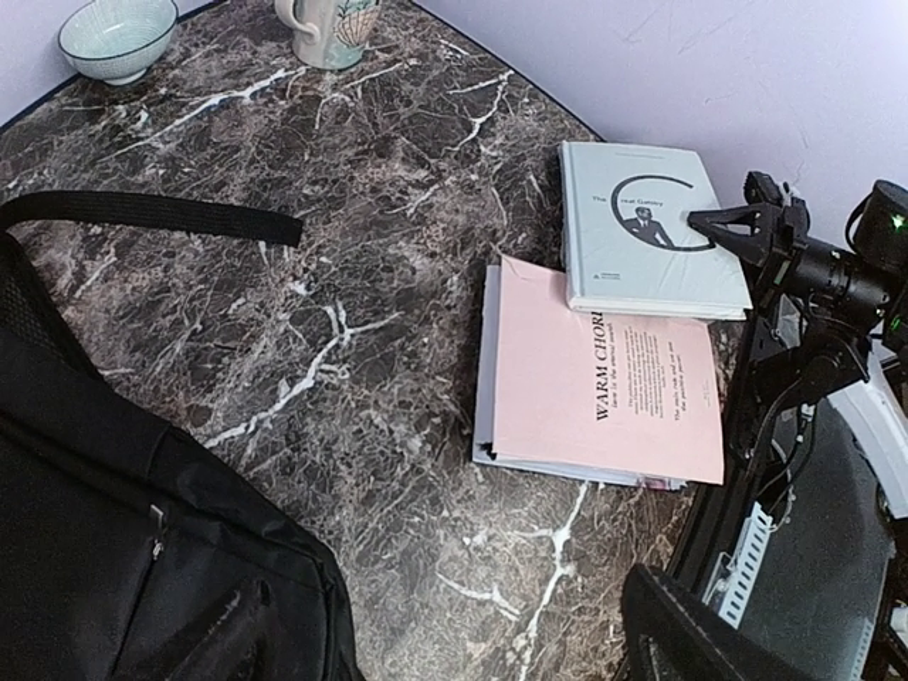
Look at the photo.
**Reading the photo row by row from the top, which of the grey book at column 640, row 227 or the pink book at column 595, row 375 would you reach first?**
the grey book

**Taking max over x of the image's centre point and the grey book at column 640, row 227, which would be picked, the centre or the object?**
the object

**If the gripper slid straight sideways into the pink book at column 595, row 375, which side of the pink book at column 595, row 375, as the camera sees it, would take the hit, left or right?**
left

